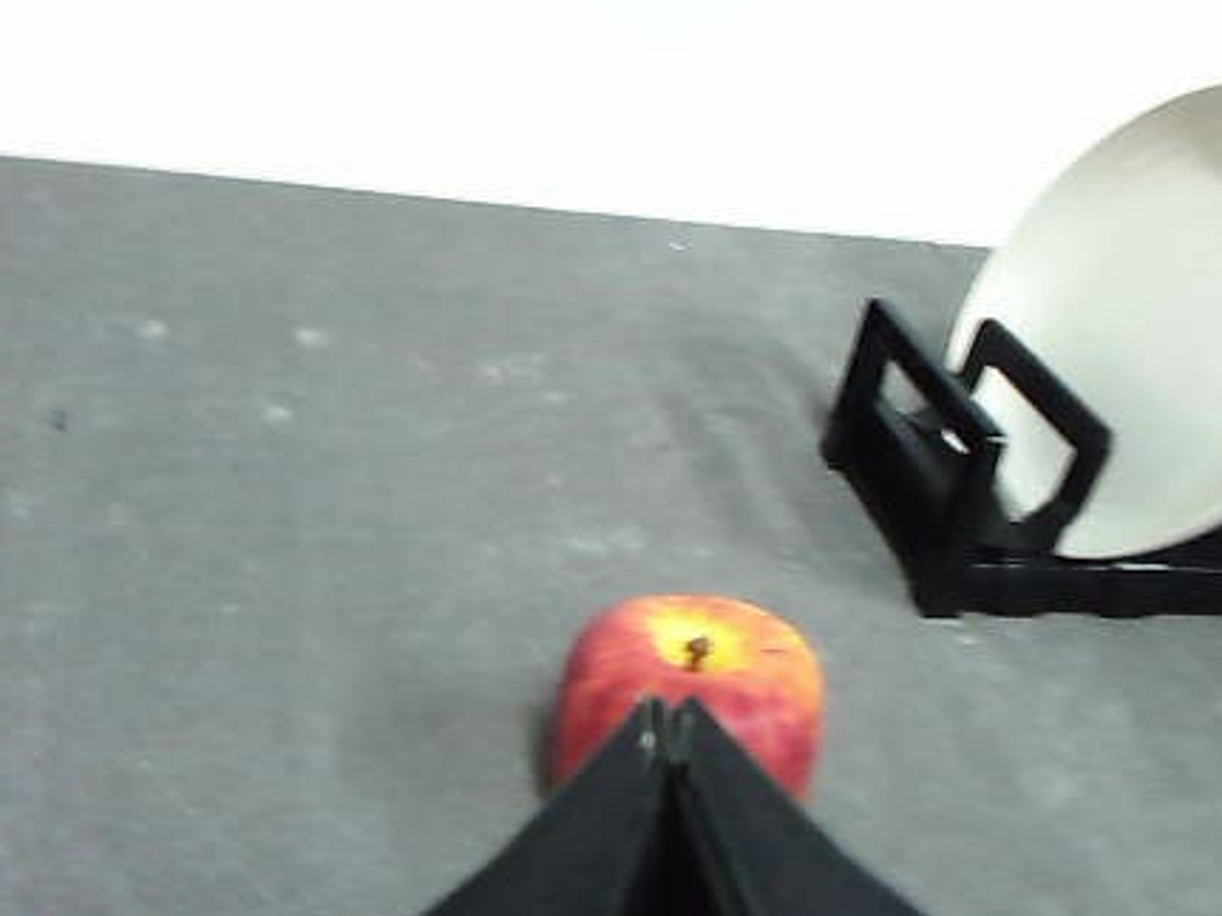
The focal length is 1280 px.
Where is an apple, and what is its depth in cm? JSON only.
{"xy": [693, 676], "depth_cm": 32.6}
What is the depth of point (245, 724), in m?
0.369
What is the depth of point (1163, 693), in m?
0.473
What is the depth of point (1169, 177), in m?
0.549
